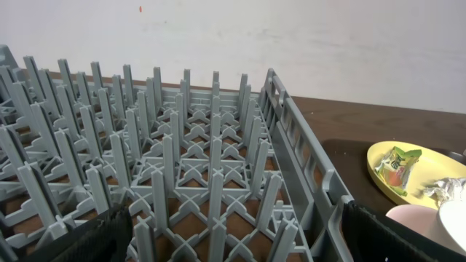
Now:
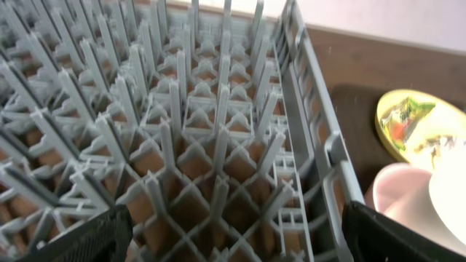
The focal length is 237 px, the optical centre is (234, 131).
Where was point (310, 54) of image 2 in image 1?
[294, 109]
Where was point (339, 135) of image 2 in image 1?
[334, 172]
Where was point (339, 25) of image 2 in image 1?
[317, 95]
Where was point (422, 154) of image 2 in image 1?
[424, 198]
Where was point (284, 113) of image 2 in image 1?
[277, 169]
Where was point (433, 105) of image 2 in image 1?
[420, 152]
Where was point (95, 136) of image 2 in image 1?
[81, 200]
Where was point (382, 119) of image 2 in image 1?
[375, 168]
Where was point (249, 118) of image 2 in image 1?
[243, 175]
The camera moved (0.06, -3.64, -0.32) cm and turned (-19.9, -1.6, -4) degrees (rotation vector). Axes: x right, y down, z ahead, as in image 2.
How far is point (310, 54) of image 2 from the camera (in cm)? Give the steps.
In image 1: (294, 109)
Lens distortion: small
Without the rotation = (294, 109) rotated by (19.9, 1.6, 4) degrees = (312, 24)
Disparity in y = 24 - 54 = -30 px
Pixels from centre = 24 - 131 = -107 px
Depth = (focal length · move down - pixels from centre · move ahead) / disparity = (237 · (-3.64) - (-107) · (-0.32)) / (-30) = (-862.68 - 34.24) / (-30) = -896.92 / (-30) = 29.9 cm
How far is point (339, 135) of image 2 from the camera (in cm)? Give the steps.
In image 1: (334, 172)
Lens distortion: small
Without the rotation = (334, 172) rotated by (19.9, 1.6, 4) degrees = (341, 96)
Disparity in y = 96 - 135 = -39 px
Pixels from centre = 96 - 131 = -35 px
Depth = (focal length · move down - pixels from centre · move ahead) / disparity = (237 · (-3.64) - (-35) · (-0.32)) / (-39) = (-862.68 - 11.2) / (-39) = -873.88 / (-39) = 22.4 cm
